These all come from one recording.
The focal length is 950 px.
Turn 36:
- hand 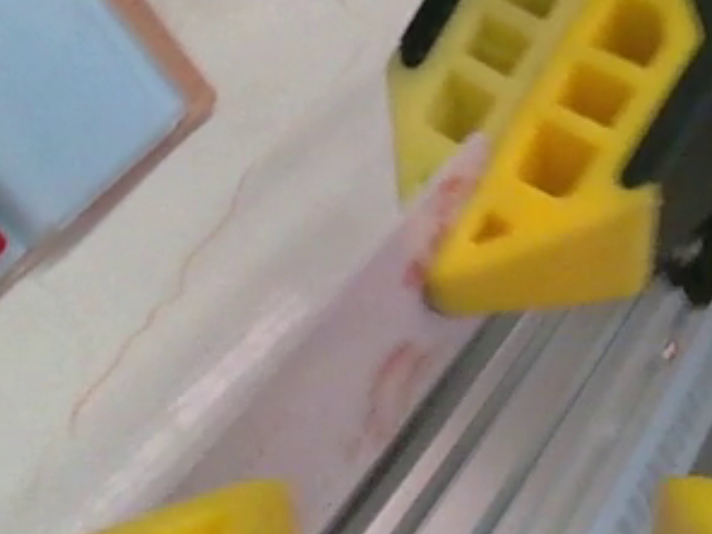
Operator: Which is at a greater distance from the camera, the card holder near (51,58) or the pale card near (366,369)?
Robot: The card holder
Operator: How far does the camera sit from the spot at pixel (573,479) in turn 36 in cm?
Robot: 39.8 centimetres
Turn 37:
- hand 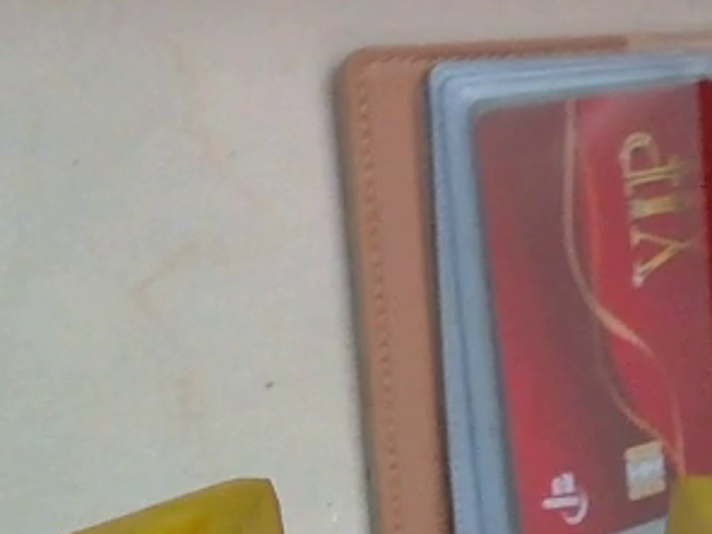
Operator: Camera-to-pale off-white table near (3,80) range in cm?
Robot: 15.8 centimetres
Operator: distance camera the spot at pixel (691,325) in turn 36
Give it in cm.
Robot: 46.0 centimetres
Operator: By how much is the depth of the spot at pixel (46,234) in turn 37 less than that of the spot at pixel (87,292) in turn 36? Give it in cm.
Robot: 11.5 centimetres
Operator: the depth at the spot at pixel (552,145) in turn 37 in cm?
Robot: 17.1 centimetres
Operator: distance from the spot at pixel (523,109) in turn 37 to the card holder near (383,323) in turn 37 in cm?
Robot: 4.7 centimetres
